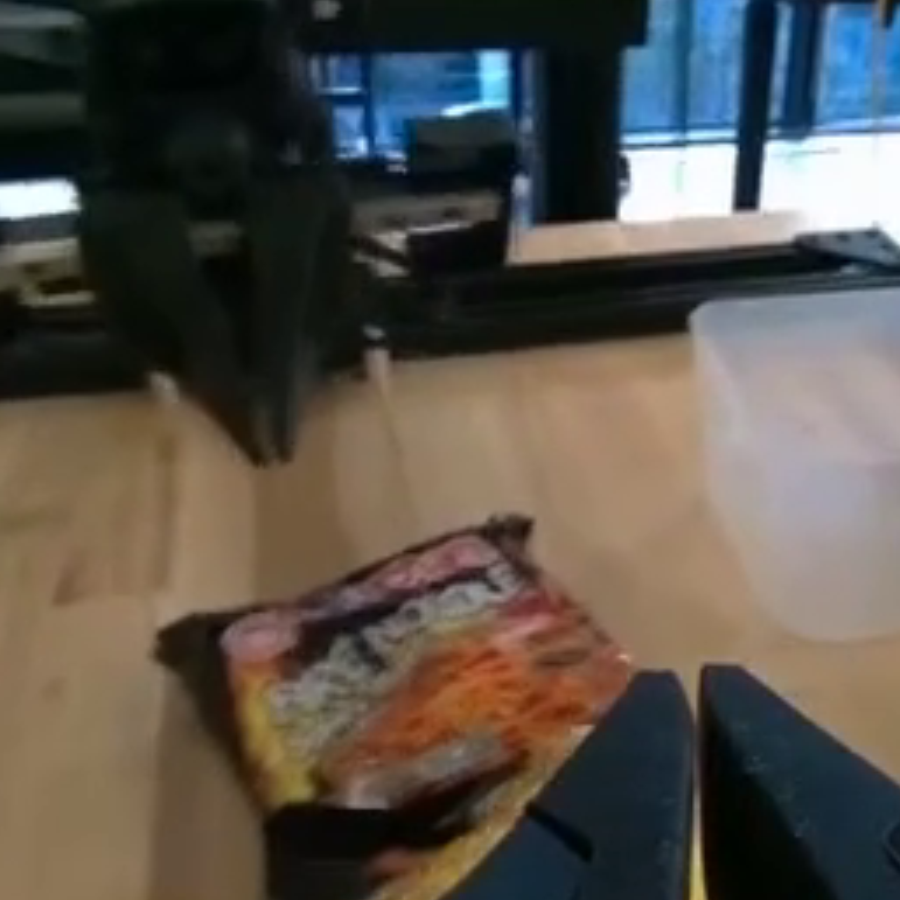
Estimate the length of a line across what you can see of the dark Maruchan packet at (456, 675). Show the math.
True size ≈ 12.0 cm
Edge pixels: (246, 775), (588, 614)
Apparent size = √((588 - 246)² + (775 - 614)²) = 378 px
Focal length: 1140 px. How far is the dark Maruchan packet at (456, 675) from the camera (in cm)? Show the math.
Depth = focal length · true size / apparent size = 1140 · 12.0 / 378 = 36.2 cm
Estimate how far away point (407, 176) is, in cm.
35.0
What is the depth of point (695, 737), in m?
0.089
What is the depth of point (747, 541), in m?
0.442
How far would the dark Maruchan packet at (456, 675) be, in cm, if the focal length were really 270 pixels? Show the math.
Depth = focal length · true size / apparent size = 270 · 12.0 / 378 = 8.6 cm
